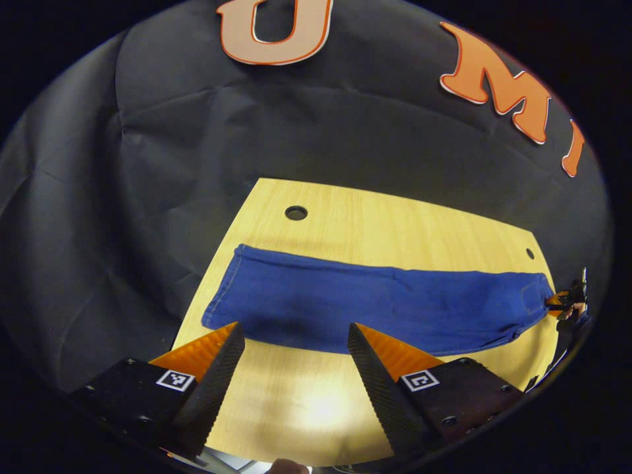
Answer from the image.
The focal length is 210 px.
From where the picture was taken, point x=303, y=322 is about 312 mm away.
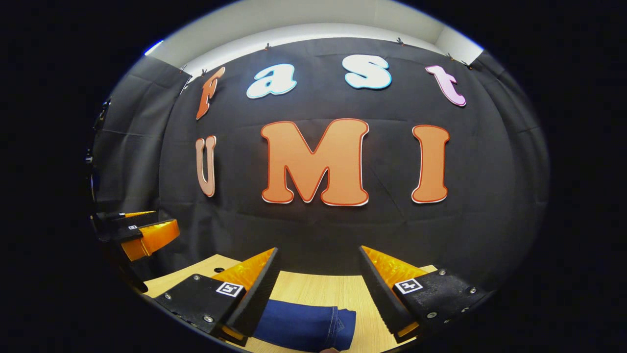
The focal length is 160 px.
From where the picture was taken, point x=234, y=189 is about 546 mm away.
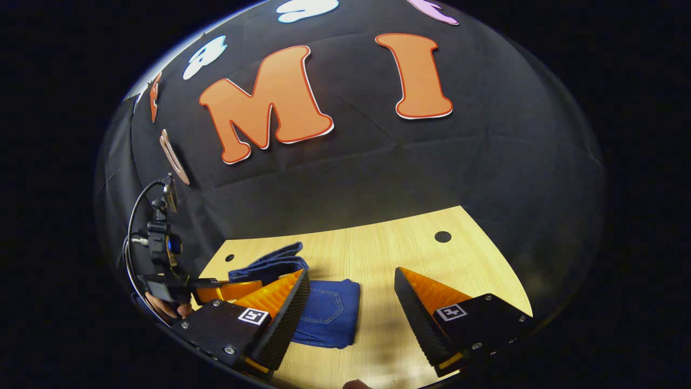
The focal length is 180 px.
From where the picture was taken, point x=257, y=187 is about 498 mm away.
